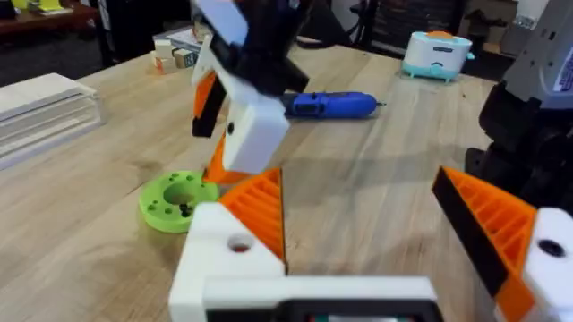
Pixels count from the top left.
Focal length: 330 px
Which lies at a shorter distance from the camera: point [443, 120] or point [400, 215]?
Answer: point [400, 215]
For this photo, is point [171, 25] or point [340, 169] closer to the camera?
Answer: point [340, 169]
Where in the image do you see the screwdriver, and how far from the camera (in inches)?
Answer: [329, 105], 22.0 in
